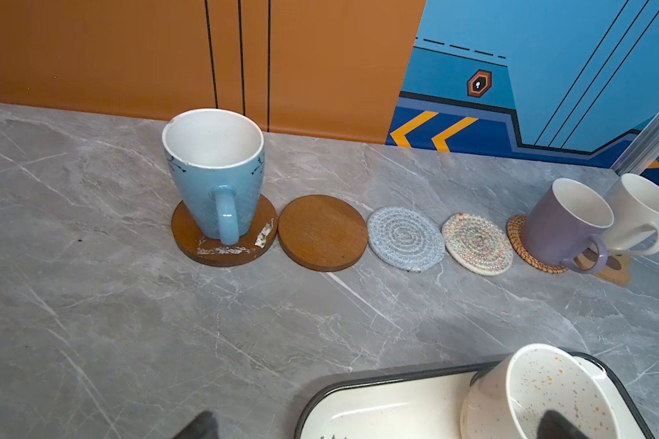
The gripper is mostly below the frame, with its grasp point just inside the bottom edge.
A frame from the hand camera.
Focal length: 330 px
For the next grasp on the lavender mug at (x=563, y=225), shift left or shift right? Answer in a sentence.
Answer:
With the gripper as reference, the lavender mug at (x=563, y=225) sits to the right.
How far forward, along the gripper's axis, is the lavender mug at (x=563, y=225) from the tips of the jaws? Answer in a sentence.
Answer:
Looking down the gripper's axis, the fingertips are behind the lavender mug at (x=563, y=225) by 12.8 in.
